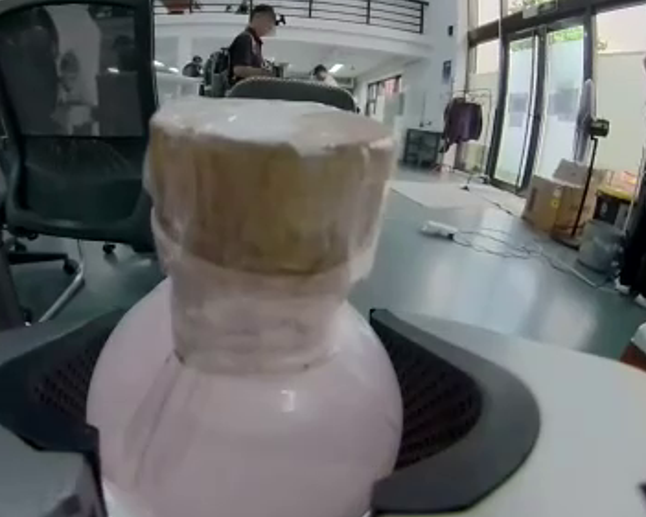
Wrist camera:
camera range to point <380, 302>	1.29m
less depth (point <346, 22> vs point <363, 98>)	Point <346, 22>
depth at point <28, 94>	0.33m
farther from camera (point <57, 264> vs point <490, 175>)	Point <490, 175>
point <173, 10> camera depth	3.21m
